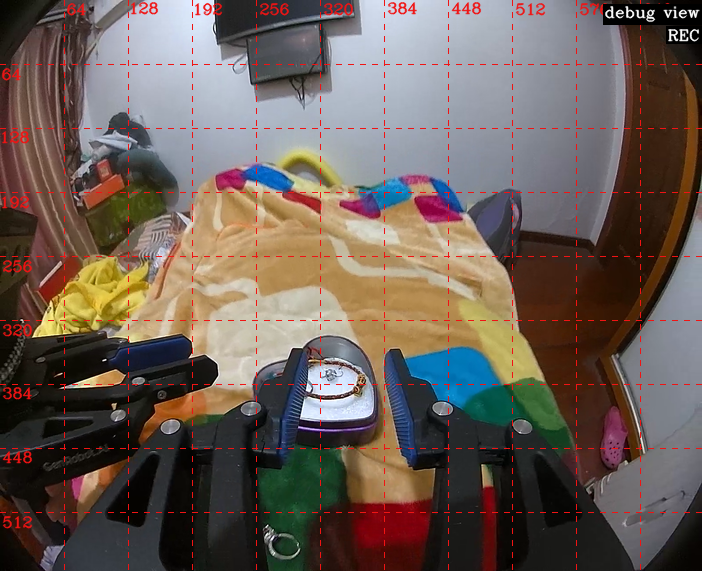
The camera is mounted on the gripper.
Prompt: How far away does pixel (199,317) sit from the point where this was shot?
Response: about 31.5 centimeters

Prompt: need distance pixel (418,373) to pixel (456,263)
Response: about 34.4 centimeters

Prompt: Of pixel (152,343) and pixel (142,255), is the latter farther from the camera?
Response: yes

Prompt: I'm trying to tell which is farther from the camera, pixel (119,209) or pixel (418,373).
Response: pixel (119,209)

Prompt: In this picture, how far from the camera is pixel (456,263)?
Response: about 51.5 centimeters

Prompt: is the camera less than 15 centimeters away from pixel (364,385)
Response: no

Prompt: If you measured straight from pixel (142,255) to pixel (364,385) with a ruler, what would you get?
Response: about 106.9 centimeters

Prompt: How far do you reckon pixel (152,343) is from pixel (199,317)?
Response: about 19.1 centimeters

